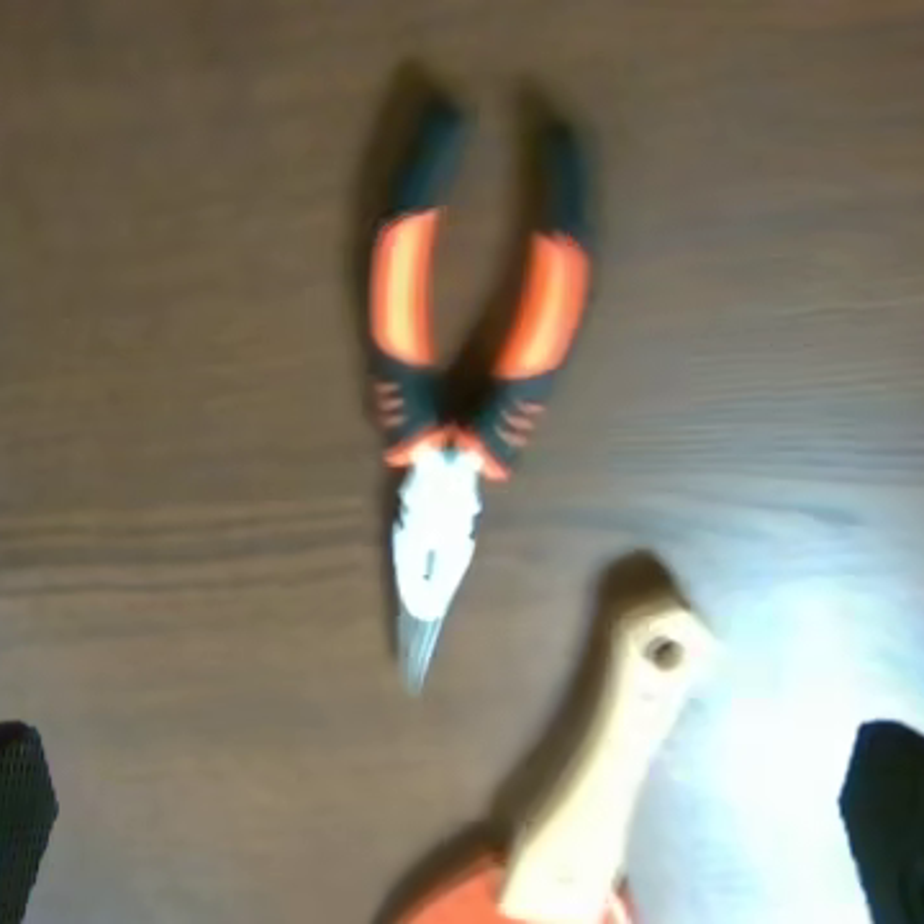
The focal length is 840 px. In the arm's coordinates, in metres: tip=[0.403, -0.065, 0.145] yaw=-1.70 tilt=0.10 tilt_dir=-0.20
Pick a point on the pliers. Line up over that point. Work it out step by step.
Pliers: pixel (458, 450)
Where the gripper would land: (436, 424)
Gap right in the picture ~ 0.006 m
Gap up in the picture ~ -0.008 m
Picture right, in the arm's axes = (cos(yaw), sin(yaw)) = (cos(-1.70), sin(-1.70)) = (-0.129, -0.992)
Picture up, in the arm's axes = (-sin(yaw), cos(yaw)) = (0.992, -0.129)
Move = gap right * picture right + gap up * picture up = 0.006 * (-0.129, -0.992) + (-0.008) * (0.992, -0.129) = (-0.009, -0.005) m
Goal = tip + move = (0.403, -0.065) + (-0.009, -0.005) = (0.394, -0.070) m
Distance to move = sqrt((-0.009)**2 + (-0.005)**2) = 0.010 m
Lined up already (within 0.02 m)? 0.010 < 0.02, so yes
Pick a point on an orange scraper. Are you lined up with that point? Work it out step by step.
Orange scraper: pixel (550, 884)
Where the gripper would land: (436, 424)
Gap right in the picture ~ 0.038 m
Gap up in the picture ~ -0.160 m
Picture right, in the arm's axes = (cos(yaw), sin(yaw)) = (cos(-1.70), sin(-1.70)) = (-0.129, -0.992)
Picture up, in the arm's axes = (-sin(yaw), cos(yaw)) = (0.992, -0.129)
Move = gap right * picture right + gap up * picture up = 0.038 * (-0.129, -0.992) + (-0.160) * (0.992, -0.129) = (-0.164, -0.017) m
Goal = tip + move = (0.403, -0.065) + (-0.164, -0.017) = (0.239, -0.082) m
Distance to move = sqrt((-0.164)**2 + (-0.017)**2) = 0.165 m
Lined up (within 0.02 m)? 0.165 >= 0.02, so no
